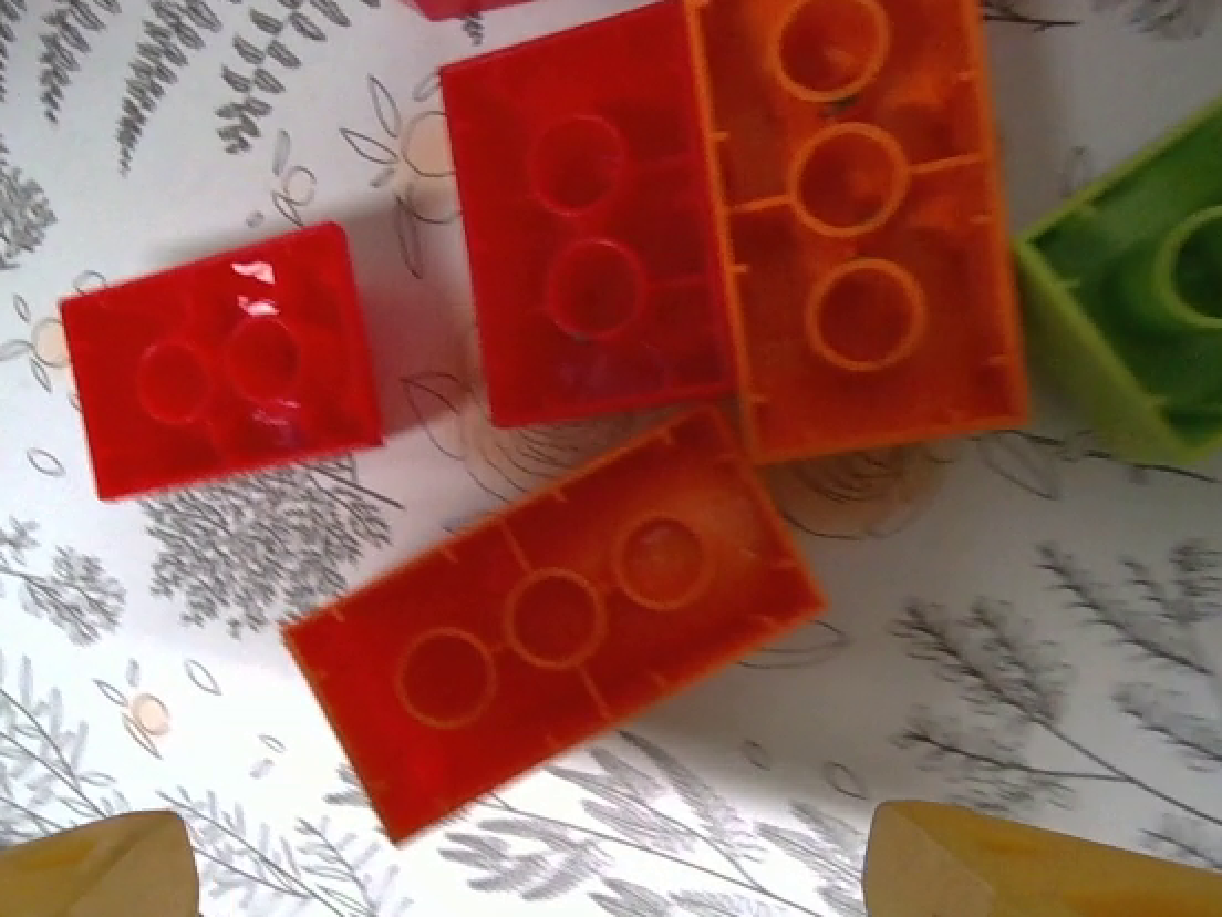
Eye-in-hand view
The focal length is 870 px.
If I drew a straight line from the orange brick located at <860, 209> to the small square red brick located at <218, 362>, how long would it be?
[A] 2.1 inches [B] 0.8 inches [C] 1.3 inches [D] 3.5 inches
[D]

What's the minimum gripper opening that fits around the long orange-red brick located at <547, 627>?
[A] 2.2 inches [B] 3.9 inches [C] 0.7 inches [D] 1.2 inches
[D]

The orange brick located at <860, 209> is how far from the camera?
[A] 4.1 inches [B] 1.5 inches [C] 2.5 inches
[A]

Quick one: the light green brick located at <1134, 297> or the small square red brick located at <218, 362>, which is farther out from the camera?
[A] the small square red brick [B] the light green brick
[A]

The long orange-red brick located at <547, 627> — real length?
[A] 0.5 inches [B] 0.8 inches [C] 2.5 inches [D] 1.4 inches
[C]

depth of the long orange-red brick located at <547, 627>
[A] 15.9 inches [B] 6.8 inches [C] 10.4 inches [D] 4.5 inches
[D]

